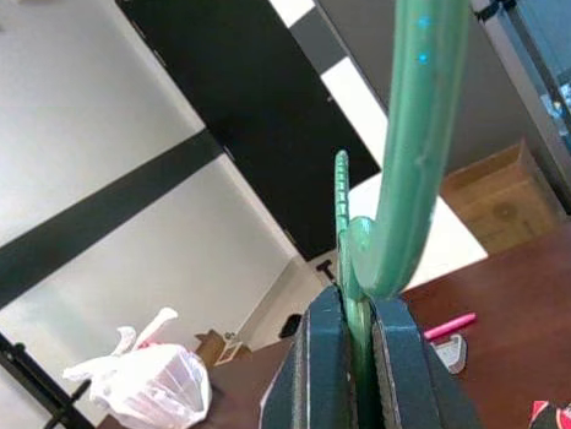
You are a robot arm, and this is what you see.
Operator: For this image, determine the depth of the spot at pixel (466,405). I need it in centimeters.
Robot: Approximately 7.0 cm.
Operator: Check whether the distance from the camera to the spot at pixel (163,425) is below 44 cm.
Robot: No.
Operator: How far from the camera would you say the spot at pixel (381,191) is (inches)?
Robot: Approximately 2.4 in.
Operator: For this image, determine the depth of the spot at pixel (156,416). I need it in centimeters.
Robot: Approximately 76.0 cm.
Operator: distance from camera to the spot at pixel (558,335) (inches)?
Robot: Approximately 17.3 in.
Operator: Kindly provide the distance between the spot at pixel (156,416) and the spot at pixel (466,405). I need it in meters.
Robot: Approximately 0.780 m.
